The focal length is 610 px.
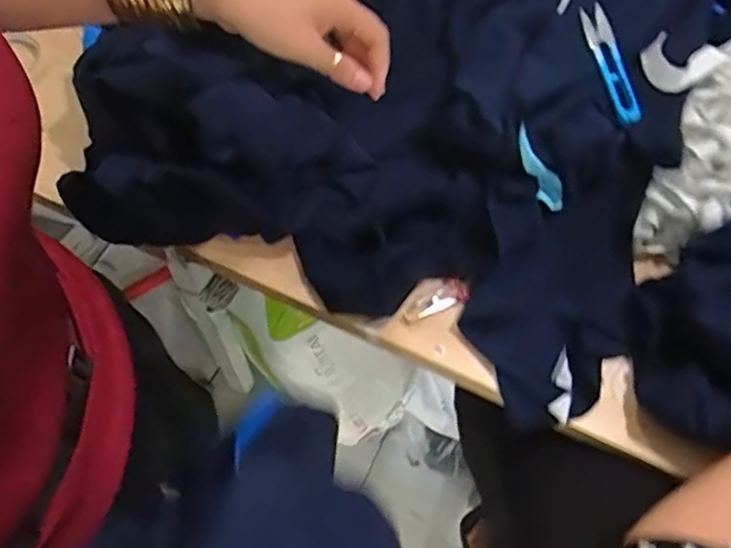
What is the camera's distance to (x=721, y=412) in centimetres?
50.7

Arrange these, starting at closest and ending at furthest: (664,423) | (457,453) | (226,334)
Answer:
(664,423) → (226,334) → (457,453)

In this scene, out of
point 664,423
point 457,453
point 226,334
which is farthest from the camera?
point 457,453

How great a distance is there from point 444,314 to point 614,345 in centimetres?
16.4

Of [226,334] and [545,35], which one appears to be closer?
[545,35]

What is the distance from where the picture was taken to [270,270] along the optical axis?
1.949 ft

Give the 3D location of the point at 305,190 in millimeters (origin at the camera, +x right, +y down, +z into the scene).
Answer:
(-59, -82, 599)

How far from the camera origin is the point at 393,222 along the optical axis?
59.5 cm

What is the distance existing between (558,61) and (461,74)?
0.090m

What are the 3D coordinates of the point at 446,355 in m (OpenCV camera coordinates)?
(0.076, 0.077, 0.572)

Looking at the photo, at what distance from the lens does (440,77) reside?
0.594 meters

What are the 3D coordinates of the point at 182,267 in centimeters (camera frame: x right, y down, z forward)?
(-23.7, -0.9, 79.2)

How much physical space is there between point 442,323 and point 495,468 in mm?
224

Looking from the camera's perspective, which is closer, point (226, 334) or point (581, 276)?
point (581, 276)

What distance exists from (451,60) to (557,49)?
0.098 m

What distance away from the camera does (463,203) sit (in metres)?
0.578

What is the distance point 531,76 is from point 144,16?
1.134 feet

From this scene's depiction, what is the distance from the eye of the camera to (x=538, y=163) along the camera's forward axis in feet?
1.814

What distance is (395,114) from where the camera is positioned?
0.610 meters

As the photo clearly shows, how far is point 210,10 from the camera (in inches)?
16.28

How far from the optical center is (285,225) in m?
0.593

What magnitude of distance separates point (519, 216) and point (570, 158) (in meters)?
0.068

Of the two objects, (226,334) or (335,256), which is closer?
(335,256)
